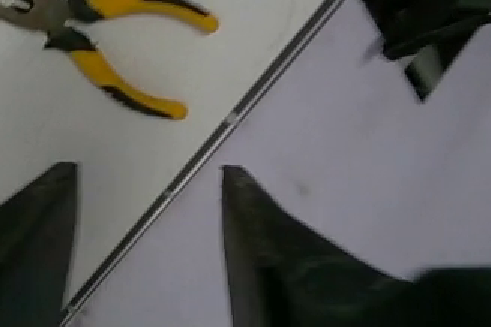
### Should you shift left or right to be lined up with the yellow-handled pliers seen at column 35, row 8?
left

